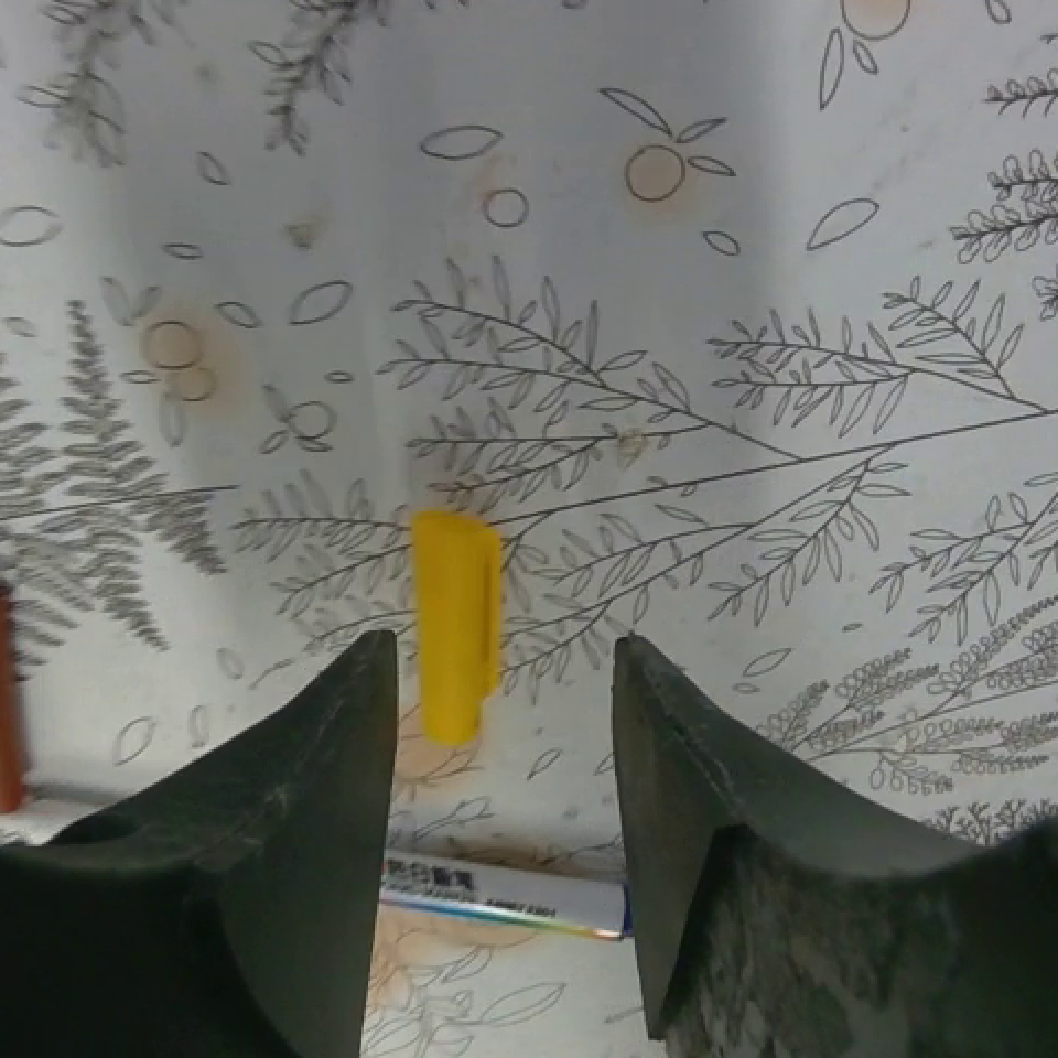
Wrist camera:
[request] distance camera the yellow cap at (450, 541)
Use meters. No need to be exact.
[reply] 0.15 meters or so.
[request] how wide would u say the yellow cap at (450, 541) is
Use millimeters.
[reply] Roughly 14 millimeters.
